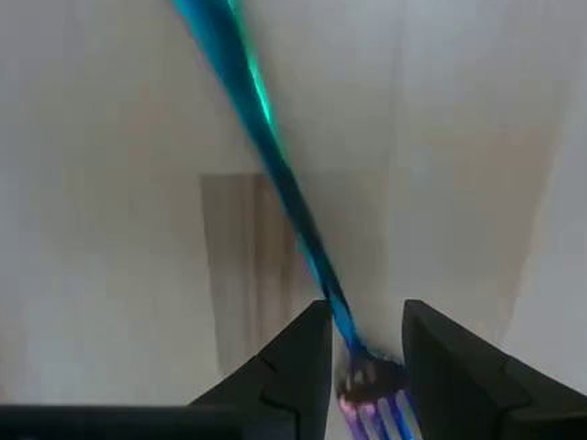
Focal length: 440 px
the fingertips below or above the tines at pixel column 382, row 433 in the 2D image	above
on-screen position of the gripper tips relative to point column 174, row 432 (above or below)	above
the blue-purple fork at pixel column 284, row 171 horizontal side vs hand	left
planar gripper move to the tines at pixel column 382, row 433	right: 1 centimeter; down: 6 centimeters
